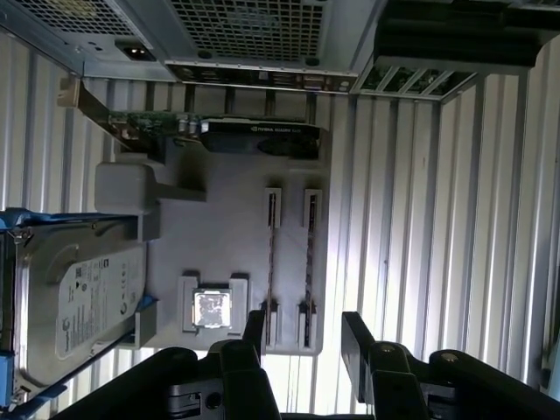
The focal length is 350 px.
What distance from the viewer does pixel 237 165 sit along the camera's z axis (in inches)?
12.72

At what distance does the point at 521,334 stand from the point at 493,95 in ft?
0.76

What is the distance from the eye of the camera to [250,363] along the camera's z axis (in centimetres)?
9.8

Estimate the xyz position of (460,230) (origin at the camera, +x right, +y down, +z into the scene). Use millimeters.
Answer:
(172, 16, 328)

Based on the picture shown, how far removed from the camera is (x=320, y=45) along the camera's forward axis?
9.14 inches

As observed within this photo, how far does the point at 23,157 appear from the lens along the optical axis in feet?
1.11

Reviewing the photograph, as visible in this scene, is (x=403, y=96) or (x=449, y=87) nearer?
(x=449, y=87)

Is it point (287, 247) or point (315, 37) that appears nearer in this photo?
point (315, 37)

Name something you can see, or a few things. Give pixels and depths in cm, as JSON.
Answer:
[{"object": "processor chip", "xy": [210, 309], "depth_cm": 31.8}, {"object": "gray holder", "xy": [227, 219], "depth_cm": 32.5}, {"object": "hard drive", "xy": [73, 297], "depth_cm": 22.5}, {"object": "ram", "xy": [309, 254], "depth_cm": 32.6}]

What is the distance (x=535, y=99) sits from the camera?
1.065 ft

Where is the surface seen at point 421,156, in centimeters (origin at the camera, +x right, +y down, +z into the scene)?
(13.3, -5.5, 32.6)

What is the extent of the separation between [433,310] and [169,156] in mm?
291

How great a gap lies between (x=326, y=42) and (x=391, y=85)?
91 mm

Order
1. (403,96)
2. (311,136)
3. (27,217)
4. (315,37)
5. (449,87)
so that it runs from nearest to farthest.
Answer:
1. (27,217)
2. (315,37)
3. (311,136)
4. (449,87)
5. (403,96)

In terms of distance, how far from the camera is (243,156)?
0.32 meters

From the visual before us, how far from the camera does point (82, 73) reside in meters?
0.33

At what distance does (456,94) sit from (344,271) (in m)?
0.19

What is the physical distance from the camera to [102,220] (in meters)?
0.26
